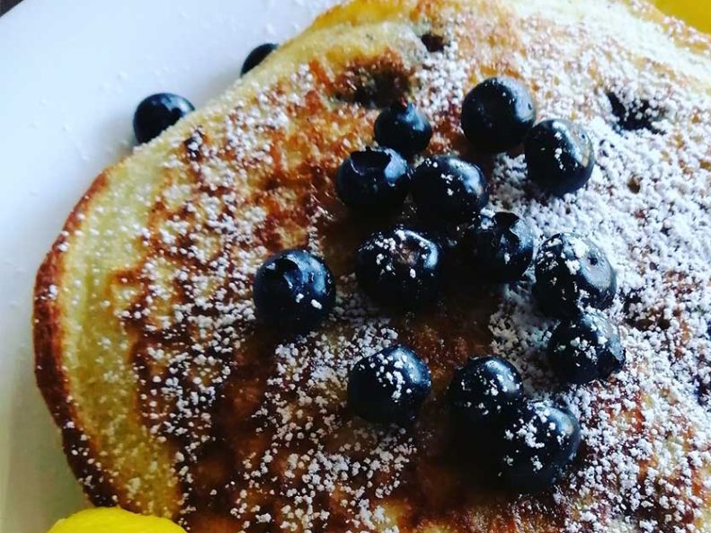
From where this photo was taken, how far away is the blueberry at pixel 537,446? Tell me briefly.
The blueberry at pixel 537,446 appears at a camera distance of 23.5 centimetres.

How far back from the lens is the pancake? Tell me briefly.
In this image, the depth of the pancake is roughly 24.4 centimetres.

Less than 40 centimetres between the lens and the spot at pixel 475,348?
yep

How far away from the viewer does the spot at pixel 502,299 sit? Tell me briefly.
The spot at pixel 502,299 lies at roughly 25.7 centimetres from the camera.

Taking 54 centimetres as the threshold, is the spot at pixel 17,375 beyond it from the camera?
nope

